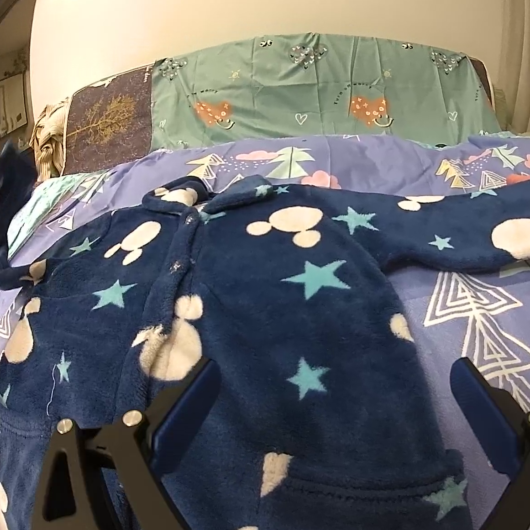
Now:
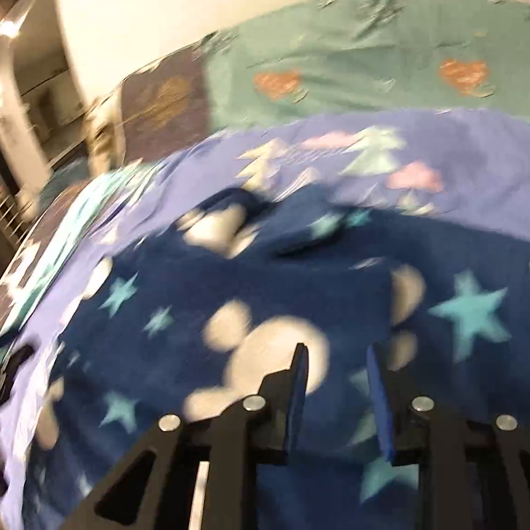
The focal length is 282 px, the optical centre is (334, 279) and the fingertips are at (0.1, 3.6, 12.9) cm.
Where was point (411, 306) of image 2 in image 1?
[317, 220]
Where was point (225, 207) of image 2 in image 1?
[187, 187]
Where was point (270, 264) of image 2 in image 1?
[218, 212]
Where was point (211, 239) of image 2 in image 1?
[182, 201]
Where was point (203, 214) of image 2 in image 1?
[169, 190]
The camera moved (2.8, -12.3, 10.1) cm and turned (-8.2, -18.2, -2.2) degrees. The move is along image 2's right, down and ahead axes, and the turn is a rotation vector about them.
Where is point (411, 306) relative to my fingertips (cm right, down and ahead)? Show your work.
Same point in image 1: (317, 220)
Lens distortion: small
Corrected for the turn = (317, 220) rotated by (8.2, 18.2, 2.2) degrees = (413, 174)
Parallax in y = 174 − 306 = -132 px
Pixels from centre = 174 − 279 = -105 px
Depth = (focal length × move down − pixels from centre × move ahead) ÷ parallax = (282 × (-12.3) − (-105) × 10.1) ÷ (-132) = (-3468.6 − (-1060.5)) ÷ (-132) = -2408.1 ÷ (-132) = 18.2 cm
Right of the camera ≈ 5.2 cm
Down from the camera ≈ 1.8 cm
From the fingertips = (right, down, depth) − fingertips = (5.2, 1.8, 18.2) − (0.1, 3.6, 12.9) = (5.1, -1.8, 5.3) cm
Would closing now pinch that exact spot? no
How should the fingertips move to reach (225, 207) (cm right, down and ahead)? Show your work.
Same point in image 1: (187, 187)
Lens distortion: too large to triangulate
Depth by eye ≈ 30.6 cm
Right of the camera ≈ -12.9 cm
Down from the camera ≈ -8.5 cm
From the fingertips = (right, down, depth) − fingertips = (-12.9, -8.5, 30.6) − (0.1, 3.6, 12.9) = (-13.0, -12.1, 17.7) cm
Would closing now pinch that exact spot? no
